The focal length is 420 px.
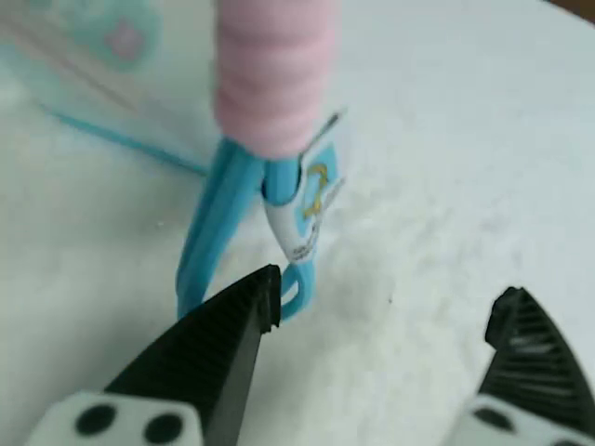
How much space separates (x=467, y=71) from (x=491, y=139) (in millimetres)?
63

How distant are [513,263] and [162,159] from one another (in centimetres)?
18.0

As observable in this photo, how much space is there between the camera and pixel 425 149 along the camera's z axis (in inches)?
9.31

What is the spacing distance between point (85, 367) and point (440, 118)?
22.2cm

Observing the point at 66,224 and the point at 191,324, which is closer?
the point at 191,324

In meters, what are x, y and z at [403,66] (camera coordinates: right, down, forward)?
(0.063, -0.103, 0.275)

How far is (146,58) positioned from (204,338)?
0.20 meters

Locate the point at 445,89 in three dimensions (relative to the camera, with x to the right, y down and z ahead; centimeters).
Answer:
(8.9, -8.5, 26.8)

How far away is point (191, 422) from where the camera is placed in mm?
74

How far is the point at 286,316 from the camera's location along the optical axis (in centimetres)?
17.2

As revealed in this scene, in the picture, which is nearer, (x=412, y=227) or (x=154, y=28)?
(x=412, y=227)

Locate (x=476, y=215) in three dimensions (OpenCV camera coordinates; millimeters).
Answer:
(87, -4, 216)

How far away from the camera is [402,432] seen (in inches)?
6.17

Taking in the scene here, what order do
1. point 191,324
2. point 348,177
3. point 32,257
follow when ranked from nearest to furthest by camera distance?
point 191,324
point 32,257
point 348,177

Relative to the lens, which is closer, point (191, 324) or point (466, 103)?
point (191, 324)

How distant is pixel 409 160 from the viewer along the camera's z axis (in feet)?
0.76

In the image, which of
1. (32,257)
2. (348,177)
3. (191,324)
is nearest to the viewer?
(191,324)

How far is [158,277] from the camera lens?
0.18m

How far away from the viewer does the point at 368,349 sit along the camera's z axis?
172 millimetres

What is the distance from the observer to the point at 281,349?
0.549 feet

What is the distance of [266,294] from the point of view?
126mm

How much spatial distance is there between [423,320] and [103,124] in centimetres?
18.4

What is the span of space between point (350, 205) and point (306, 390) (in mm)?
90
